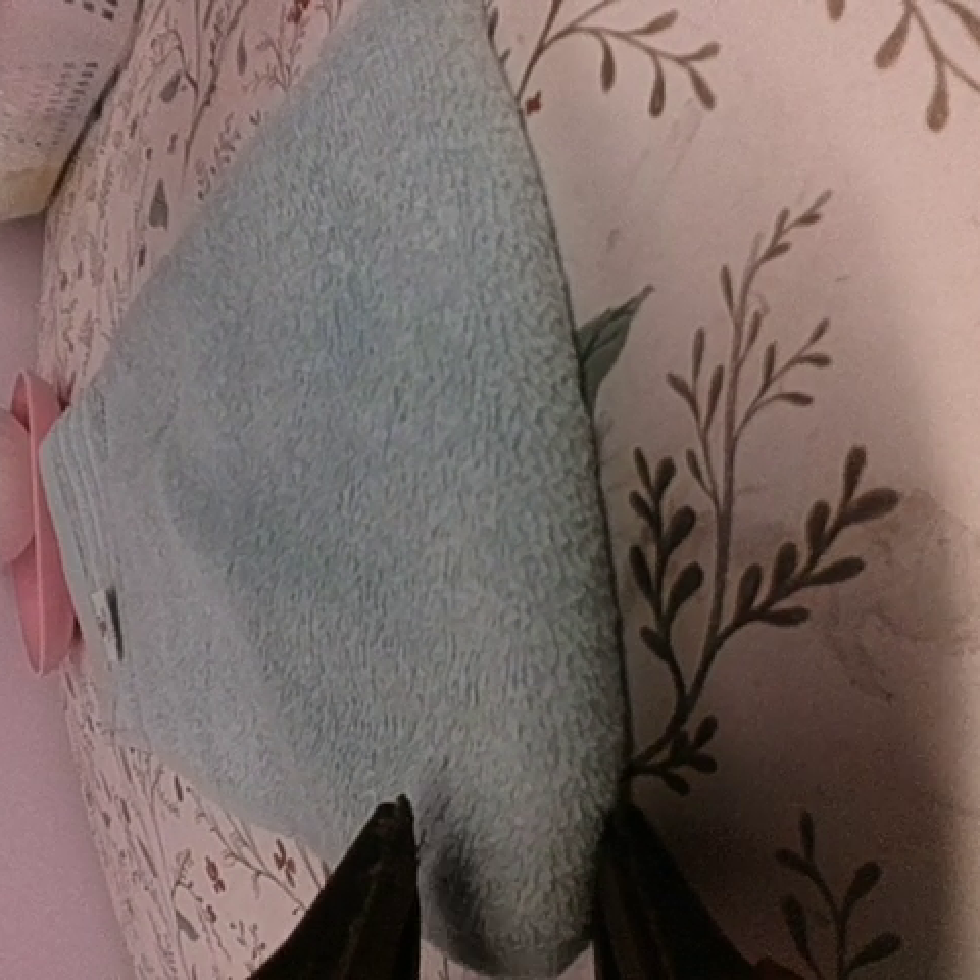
Input: If this picture were projected onto a screen, which side would the towel near x=319, y=470 be on for the audience in front: right or left?
Output: Left
Input: Suppose a sheet of paper hides the photo's right half. Would most of the pink plate near x=47, y=617 be hidden?
Output: No
